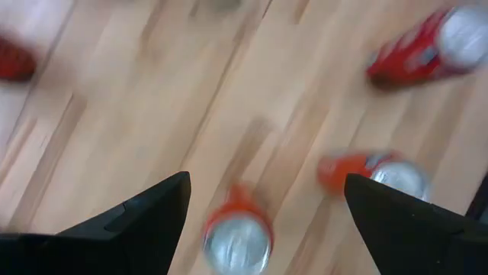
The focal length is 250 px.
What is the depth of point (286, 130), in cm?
32.3
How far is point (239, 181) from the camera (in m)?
0.322
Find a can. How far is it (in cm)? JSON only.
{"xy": [238, 229], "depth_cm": 19.9}
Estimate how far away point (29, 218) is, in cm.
31.2
